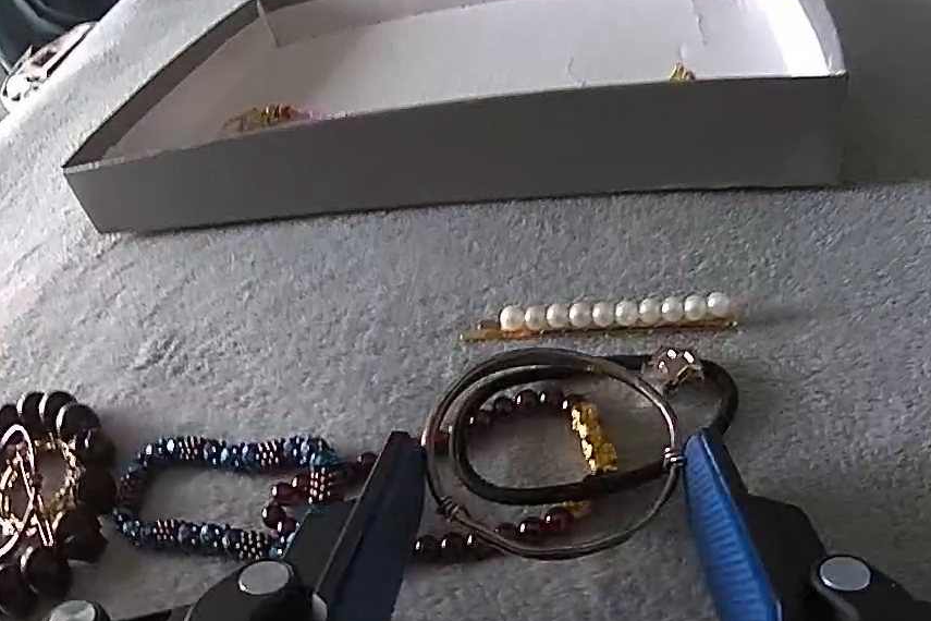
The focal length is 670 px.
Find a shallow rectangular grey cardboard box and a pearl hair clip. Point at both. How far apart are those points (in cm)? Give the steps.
Shallow rectangular grey cardboard box: at (154, 169), depth ≈ 21.0 cm
Pearl hair clip: at (680, 312), depth ≈ 15.7 cm
Gap in the image plane ≈ 18.0 cm
Depth gap = 21.0 - 15.7 = 5.3 cm
Straight-line distance = sqrt(gap in the image plane^2 + depth gap^2) = sqrt(18.0^2 + 5.3^2) = 18.8 cm
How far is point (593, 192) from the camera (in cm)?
19.9
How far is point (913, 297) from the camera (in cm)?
15.1
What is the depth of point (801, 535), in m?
0.09
